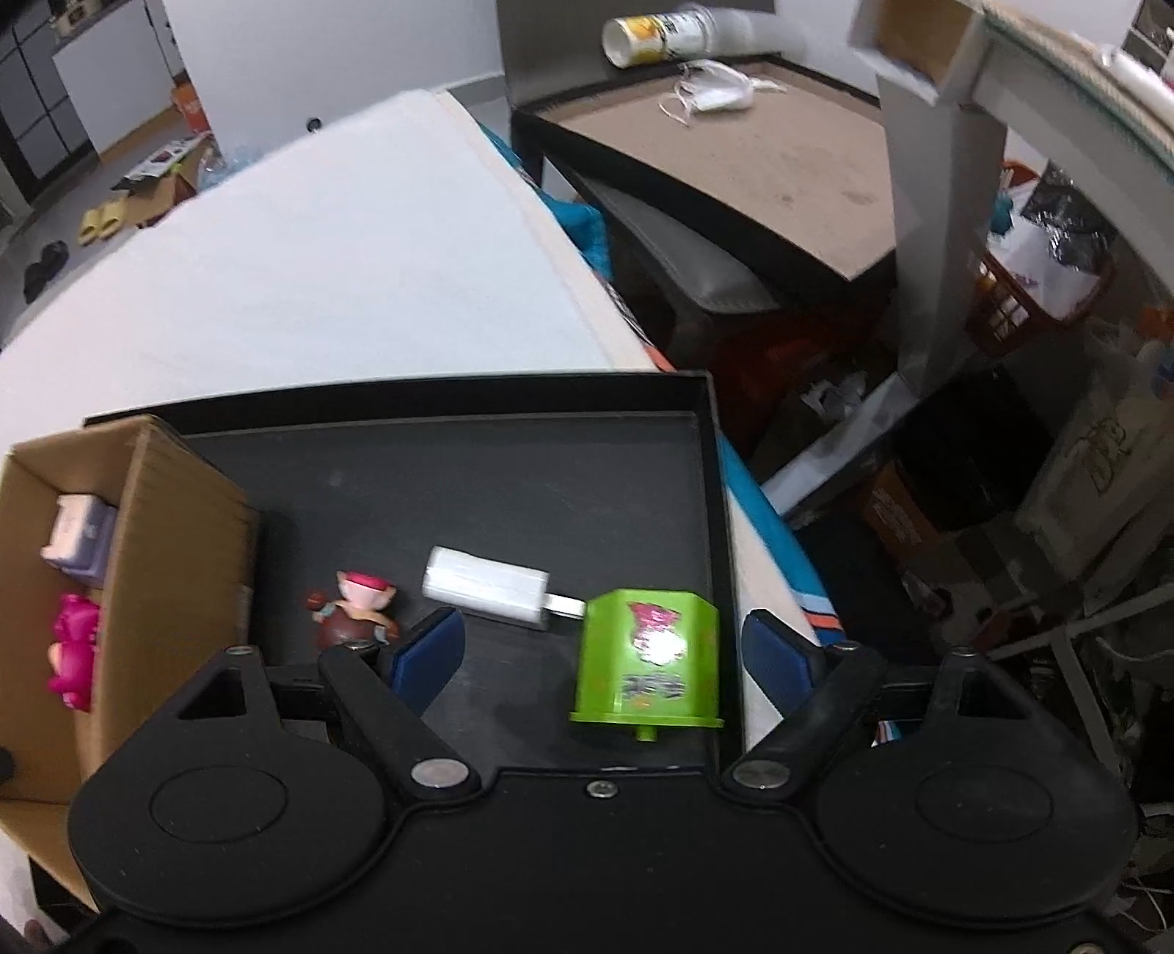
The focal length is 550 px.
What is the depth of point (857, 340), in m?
0.601
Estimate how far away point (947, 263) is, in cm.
21.8
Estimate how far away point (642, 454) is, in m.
0.263
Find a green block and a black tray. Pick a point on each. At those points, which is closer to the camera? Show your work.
Green block: at (646, 665), depth ≈ 18.1 cm
Black tray: at (514, 470), depth ≈ 26.0 cm
Depths: 18.1 < 26.0
Answer: green block
